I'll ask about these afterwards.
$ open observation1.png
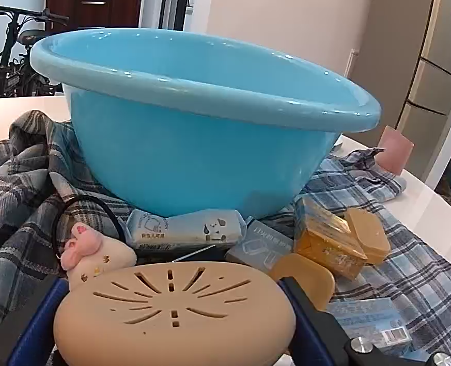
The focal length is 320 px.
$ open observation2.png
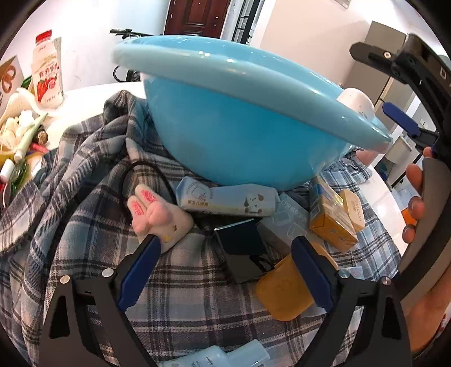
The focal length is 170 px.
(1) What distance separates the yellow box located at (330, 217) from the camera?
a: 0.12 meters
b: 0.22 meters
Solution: a
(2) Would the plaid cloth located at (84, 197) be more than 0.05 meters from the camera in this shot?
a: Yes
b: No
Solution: a
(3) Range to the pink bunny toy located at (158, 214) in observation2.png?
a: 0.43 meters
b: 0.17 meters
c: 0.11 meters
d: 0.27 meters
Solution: c
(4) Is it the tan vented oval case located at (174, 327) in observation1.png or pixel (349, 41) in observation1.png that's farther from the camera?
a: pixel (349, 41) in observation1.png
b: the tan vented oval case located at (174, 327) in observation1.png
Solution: a
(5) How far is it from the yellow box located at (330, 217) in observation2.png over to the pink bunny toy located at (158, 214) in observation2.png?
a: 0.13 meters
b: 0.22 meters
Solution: a
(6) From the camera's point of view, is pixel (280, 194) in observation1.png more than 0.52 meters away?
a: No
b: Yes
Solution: a
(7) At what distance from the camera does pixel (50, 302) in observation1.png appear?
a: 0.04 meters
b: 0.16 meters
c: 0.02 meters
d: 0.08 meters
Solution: d
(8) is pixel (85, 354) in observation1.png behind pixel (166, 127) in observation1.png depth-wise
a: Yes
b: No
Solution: b
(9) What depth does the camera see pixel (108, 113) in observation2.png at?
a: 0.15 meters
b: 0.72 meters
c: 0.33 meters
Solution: a
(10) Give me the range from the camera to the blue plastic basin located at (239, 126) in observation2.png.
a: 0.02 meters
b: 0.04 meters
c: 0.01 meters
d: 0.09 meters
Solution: d
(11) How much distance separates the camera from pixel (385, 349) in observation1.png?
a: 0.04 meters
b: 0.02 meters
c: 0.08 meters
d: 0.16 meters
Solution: d
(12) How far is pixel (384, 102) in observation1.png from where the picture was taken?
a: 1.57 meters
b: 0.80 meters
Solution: a
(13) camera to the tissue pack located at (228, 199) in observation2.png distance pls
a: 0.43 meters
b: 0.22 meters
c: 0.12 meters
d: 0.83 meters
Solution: c
